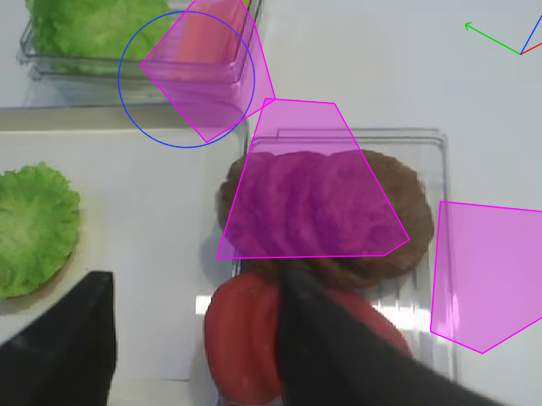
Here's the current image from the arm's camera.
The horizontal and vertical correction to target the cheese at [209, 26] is 14 millimeters right and 37 millimeters up.
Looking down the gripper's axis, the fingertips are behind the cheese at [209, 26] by 376 millimeters.
